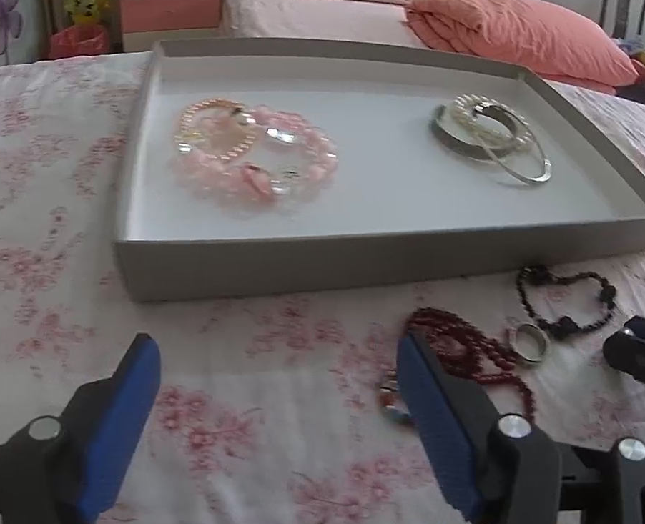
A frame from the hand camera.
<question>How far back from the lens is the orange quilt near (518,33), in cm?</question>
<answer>The orange quilt near (518,33) sits about 103.3 cm away.</answer>
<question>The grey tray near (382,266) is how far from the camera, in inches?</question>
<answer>Roughly 7.0 in.</answer>
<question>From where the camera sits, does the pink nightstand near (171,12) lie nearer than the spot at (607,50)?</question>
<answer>no</answer>
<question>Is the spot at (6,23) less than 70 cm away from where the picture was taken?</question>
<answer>no</answer>
